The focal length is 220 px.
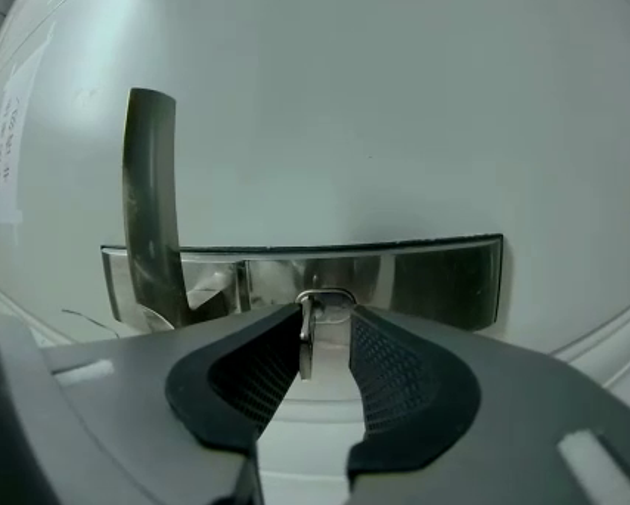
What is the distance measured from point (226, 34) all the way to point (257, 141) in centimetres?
9.4

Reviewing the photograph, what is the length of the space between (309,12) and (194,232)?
17.8cm

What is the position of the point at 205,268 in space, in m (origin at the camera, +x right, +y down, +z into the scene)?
(-0.069, 0.012, 0.137)

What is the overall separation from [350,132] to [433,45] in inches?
3.78

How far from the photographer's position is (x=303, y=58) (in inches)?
4.38

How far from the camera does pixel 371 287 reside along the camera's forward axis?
142 mm

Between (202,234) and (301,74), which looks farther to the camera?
(202,234)

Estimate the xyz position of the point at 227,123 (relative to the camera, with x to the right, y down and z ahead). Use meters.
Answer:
(-0.059, -0.082, 0.125)

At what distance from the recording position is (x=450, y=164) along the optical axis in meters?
0.121

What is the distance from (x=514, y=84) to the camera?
3.98 inches

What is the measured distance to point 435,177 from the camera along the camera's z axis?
0.407ft

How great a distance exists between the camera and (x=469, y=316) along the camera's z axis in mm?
141

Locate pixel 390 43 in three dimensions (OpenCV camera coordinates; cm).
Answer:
(5.1, -13.9, 10.4)

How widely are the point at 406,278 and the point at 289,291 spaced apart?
0.246 ft

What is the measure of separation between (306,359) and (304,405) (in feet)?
0.282

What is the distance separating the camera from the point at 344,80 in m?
0.113

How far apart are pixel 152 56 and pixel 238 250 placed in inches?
7.06

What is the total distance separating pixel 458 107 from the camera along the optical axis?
0.365 ft

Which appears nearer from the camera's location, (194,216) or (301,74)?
(301,74)

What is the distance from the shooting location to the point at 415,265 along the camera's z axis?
0.428 ft
